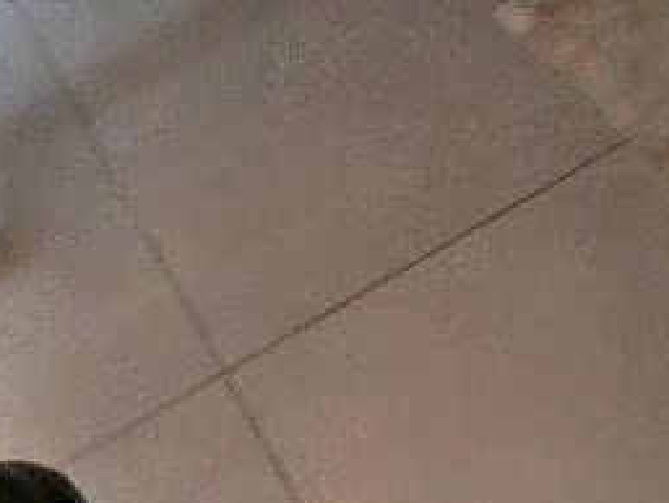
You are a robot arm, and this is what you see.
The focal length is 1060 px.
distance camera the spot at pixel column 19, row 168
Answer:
Around 70.1 centimeters
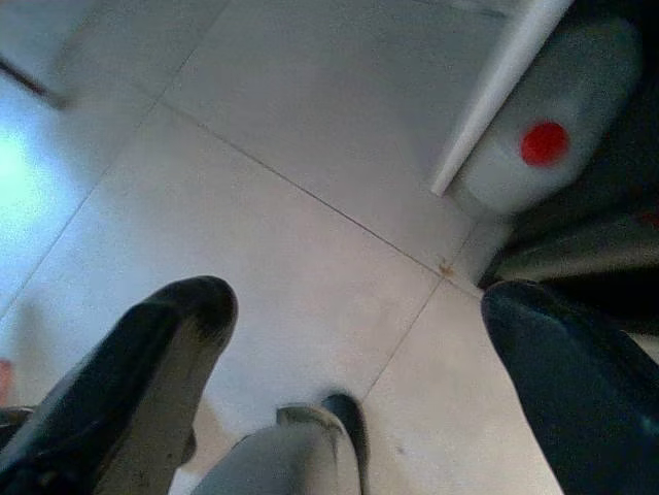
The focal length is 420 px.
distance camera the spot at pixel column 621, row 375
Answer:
Around 6.3 centimeters
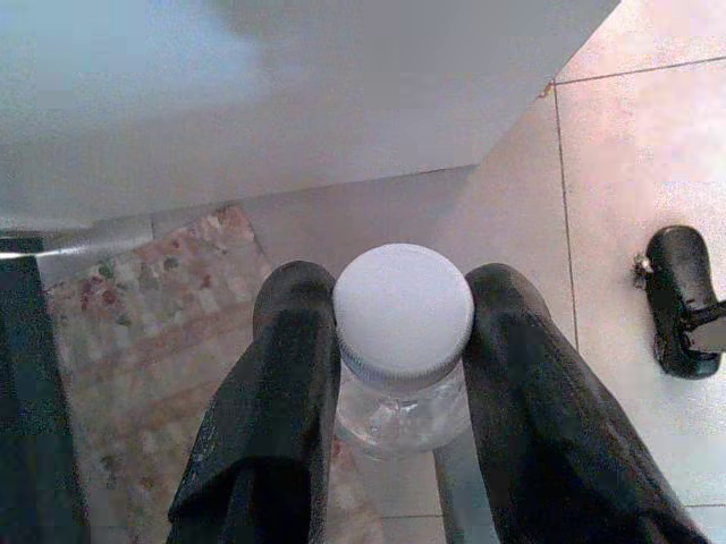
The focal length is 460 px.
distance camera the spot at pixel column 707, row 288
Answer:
Around 55.6 centimeters
